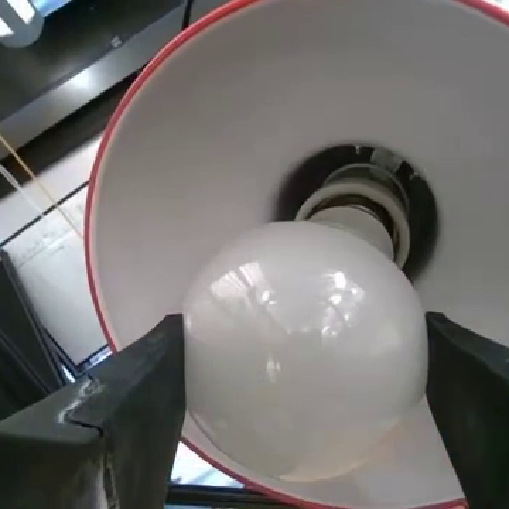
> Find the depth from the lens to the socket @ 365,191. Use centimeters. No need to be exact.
Maybe 14 cm.
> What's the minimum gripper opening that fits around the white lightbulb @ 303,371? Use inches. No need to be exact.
Maybe 2 in.
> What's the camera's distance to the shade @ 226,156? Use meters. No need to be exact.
It's roughly 0.15 m from the lens.
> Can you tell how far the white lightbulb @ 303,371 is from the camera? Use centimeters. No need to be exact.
About 9 cm.
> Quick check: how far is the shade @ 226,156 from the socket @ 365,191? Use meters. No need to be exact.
Around 0.04 m.
